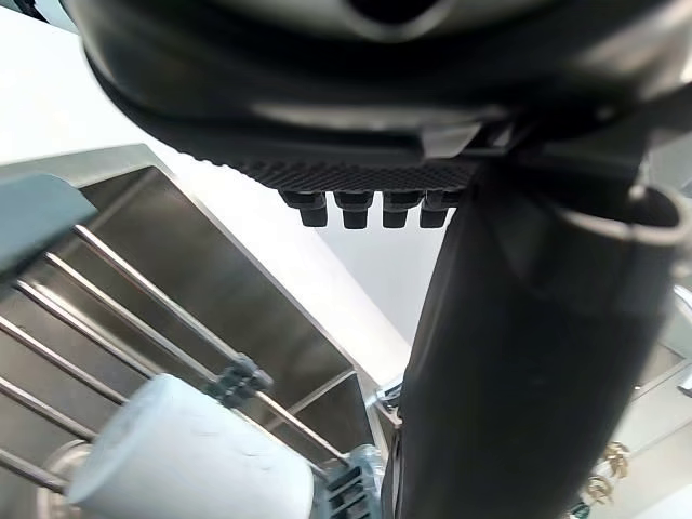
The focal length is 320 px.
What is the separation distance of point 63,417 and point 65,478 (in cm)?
3.6

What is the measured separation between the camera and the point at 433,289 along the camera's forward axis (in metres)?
0.066

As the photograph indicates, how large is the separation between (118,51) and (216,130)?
1.4cm

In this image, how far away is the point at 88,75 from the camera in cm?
33.7

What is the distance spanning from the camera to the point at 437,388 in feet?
0.200

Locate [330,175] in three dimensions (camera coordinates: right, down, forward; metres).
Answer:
(-0.007, -0.022, 0.070)

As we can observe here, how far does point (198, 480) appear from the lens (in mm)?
165

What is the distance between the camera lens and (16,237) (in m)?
0.157

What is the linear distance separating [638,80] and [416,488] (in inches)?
3.15

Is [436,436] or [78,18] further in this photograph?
[436,436]

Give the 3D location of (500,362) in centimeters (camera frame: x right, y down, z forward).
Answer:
(2.2, 1.4, 5.1)

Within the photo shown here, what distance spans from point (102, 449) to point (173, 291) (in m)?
0.233

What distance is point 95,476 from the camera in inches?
5.92

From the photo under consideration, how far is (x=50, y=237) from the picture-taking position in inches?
7.06

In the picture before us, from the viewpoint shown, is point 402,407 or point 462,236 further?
point 402,407

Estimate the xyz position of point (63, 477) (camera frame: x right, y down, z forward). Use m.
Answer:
(-0.158, 0.107, 0.167)

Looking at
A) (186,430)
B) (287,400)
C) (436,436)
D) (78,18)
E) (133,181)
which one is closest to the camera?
(78,18)

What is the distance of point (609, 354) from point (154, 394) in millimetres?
214

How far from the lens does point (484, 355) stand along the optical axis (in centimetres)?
5.3

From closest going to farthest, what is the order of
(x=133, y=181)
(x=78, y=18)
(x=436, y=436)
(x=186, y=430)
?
(x=78, y=18) < (x=436, y=436) < (x=186, y=430) < (x=133, y=181)

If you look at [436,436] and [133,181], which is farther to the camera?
[133,181]

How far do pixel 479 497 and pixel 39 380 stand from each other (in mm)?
249

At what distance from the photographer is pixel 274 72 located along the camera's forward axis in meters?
0.042
